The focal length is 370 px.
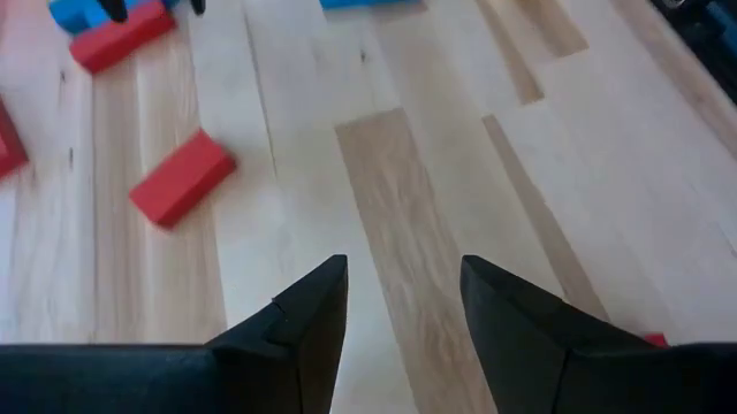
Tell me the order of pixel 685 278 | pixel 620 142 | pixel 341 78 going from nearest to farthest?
pixel 685 278 → pixel 620 142 → pixel 341 78

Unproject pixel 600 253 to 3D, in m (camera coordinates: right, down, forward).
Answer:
(0.122, 0.023, 0.197)

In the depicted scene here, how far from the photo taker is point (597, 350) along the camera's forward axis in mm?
58

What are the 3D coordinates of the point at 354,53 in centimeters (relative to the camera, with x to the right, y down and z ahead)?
(-1.3, -11.1, 26.2)

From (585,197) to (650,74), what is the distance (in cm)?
9.8

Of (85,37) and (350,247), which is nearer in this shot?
(350,247)

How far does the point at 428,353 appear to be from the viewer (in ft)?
0.618

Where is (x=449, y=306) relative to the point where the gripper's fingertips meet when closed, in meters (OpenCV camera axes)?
(0.031, 0.031, 0.086)

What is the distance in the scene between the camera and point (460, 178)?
220 millimetres

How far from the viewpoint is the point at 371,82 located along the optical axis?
0.827 feet

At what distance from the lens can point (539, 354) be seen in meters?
0.067

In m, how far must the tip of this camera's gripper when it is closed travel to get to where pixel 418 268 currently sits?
0.097

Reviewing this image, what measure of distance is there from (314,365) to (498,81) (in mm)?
227

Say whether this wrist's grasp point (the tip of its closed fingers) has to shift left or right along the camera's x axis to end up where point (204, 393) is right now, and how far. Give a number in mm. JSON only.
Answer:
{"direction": "left", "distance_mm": 26}

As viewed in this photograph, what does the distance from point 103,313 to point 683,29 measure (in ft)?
1.302

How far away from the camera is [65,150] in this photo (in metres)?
0.258

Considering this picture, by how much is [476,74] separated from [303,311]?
8.74 inches

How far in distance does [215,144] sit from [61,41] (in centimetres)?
19.3

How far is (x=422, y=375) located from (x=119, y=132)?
0.255m

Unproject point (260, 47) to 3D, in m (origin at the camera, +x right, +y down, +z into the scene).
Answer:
(-0.082, -0.120, 0.274)

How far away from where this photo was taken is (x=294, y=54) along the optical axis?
26.8 cm

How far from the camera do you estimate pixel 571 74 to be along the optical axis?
0.780 feet

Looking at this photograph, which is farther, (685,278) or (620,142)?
(620,142)

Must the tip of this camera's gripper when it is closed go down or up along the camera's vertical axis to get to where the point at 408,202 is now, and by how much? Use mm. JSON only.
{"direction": "up", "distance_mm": 23}

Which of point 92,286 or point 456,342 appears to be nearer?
point 456,342

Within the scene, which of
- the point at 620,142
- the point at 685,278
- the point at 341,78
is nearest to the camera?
the point at 685,278

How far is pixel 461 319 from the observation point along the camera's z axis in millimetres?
193
